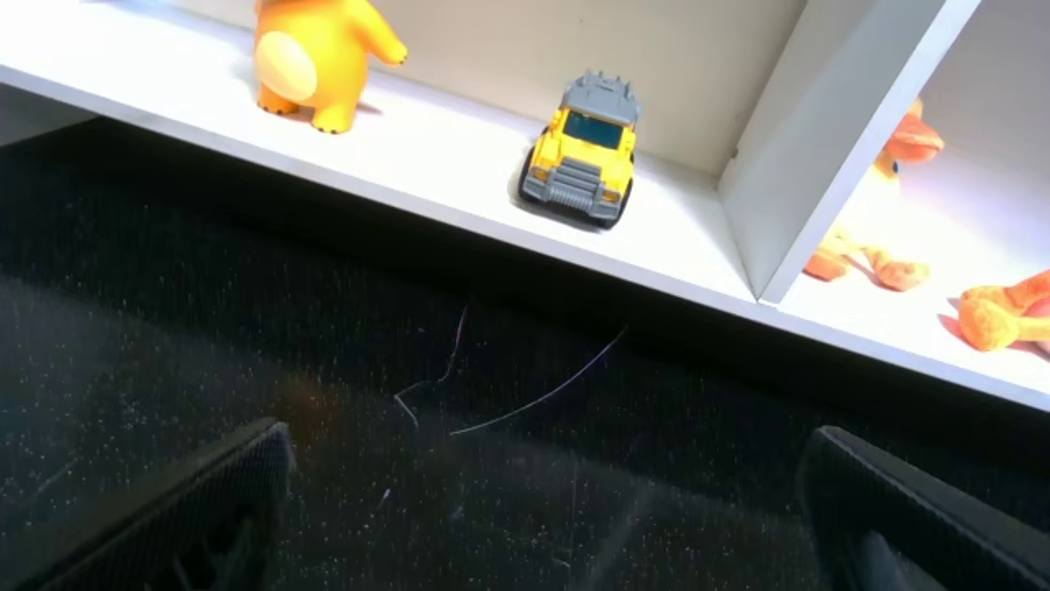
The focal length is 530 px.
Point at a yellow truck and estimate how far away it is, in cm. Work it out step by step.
Location: (578, 173)
Opposite edges: (545, 130), (632, 159)
Size in the image = √((632 - 545)² + (159 - 130)²) = 92 px
True size ≈ 5.2 cm
Depth = focal length × true size / size in the image = 530 × 5.2 / 92 = 30.0 cm
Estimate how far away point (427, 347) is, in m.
0.338
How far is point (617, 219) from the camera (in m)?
0.305
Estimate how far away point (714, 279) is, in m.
0.304
